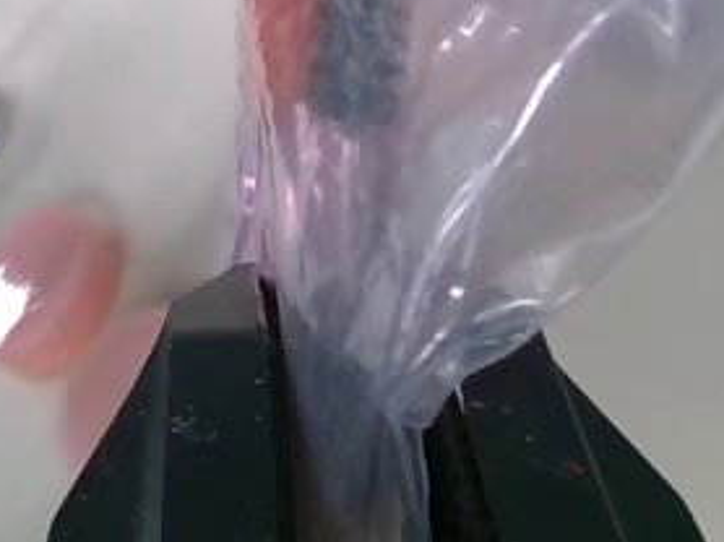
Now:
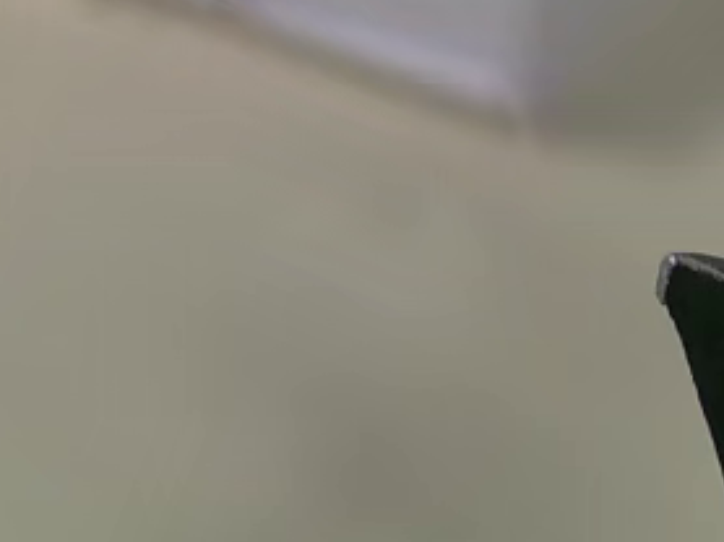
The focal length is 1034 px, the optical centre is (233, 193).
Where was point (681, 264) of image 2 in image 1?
on the gripper
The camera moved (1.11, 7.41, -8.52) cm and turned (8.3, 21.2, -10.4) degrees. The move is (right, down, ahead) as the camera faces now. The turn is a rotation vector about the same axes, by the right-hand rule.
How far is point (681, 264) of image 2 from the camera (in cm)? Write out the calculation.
Match in image 1: it moves with the camera, so can't triangulate
Depth by eye ≈ 10.0 cm
